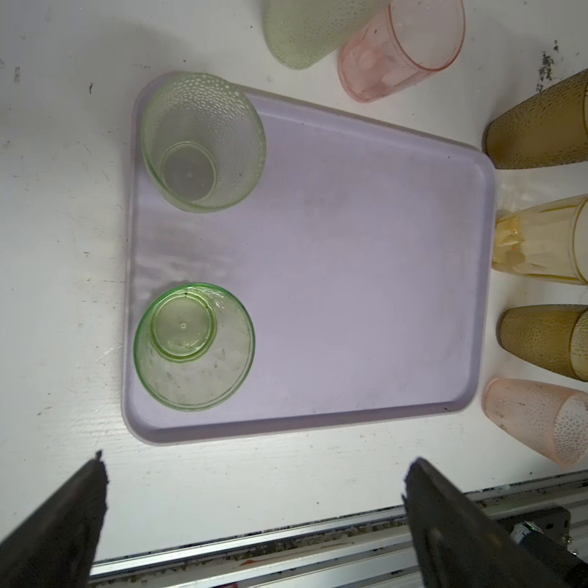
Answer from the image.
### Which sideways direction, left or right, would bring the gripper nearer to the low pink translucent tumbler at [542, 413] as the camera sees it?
right

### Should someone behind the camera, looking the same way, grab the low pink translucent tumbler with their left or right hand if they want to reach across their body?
left

